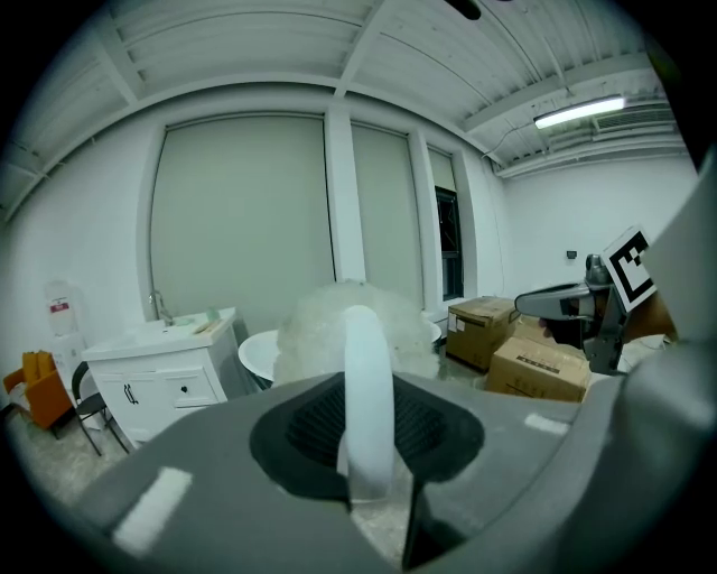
The bathtub at (263,357) — depth? (Unit: millimetres) Use a full sentence.
The bathtub at (263,357) sits 819mm from the camera.

Point (213,343) and the bathtub at (263,357): distance? (Unit: millimetres) Use a full sentence.
As the crow flies, point (213,343) to the bathtub at (263,357) is 297mm.

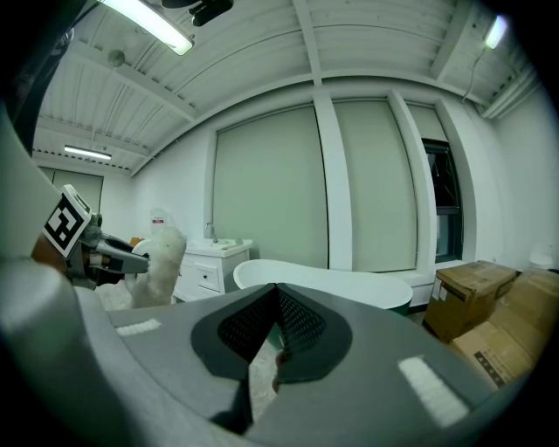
The tub at (328,282) — depth? (Unit: millimetres) Use a full sentence.
The tub at (328,282) sits 1049mm from the camera.

Point (218,187) and the tub at (328,282): distance? (Unit: millimetres) Use a full sentence.
As the crow flies, point (218,187) to the tub at (328,282) is 1763mm.

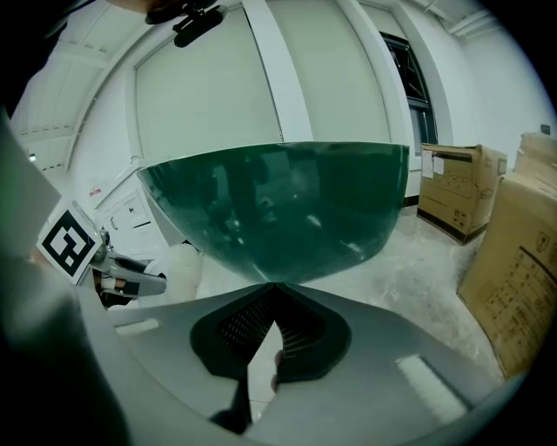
Point (379,266) — depth? (Unit: millimetres) Use a full sentence.
Point (379,266) sits 504mm from the camera.

Point (225,279) and point (307,281): distance? (Unit: millimetres) Use a full sentence.
As the crow flies, point (225,279) to point (307,281) is 444mm.

